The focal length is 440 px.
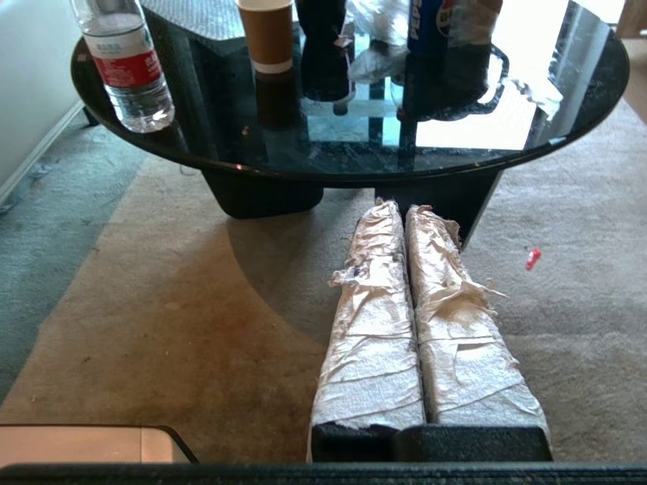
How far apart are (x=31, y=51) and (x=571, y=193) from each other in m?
1.321

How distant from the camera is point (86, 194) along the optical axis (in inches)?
46.73

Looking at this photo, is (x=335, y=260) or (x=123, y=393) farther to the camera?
(x=335, y=260)

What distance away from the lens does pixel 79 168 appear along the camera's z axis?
4.165 ft

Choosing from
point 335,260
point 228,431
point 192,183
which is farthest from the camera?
point 192,183

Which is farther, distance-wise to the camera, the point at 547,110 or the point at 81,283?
the point at 81,283

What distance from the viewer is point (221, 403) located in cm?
76.4

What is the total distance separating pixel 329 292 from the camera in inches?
35.62

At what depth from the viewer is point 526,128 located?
1.725 ft

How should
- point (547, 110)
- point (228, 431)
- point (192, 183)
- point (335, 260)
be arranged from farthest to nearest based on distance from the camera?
point (192, 183) → point (335, 260) → point (228, 431) → point (547, 110)

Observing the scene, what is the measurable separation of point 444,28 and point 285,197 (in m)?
0.527

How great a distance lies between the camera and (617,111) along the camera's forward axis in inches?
52.41

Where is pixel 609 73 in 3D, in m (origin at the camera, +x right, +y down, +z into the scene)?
(0.432, -0.256, 0.613)

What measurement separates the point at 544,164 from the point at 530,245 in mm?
334

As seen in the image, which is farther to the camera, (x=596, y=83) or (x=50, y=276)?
(x=50, y=276)

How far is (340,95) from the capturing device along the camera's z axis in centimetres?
60.3

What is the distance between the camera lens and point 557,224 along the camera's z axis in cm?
99.8

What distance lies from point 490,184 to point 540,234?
0.350m

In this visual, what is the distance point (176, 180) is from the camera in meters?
1.204

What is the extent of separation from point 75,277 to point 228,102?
0.623 m

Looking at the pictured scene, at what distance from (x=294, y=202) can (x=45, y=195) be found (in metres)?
0.667

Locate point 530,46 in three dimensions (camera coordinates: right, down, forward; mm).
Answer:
(348, -330, 696)

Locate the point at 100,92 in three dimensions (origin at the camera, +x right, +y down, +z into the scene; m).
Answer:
(-0.308, -0.208, 0.632)
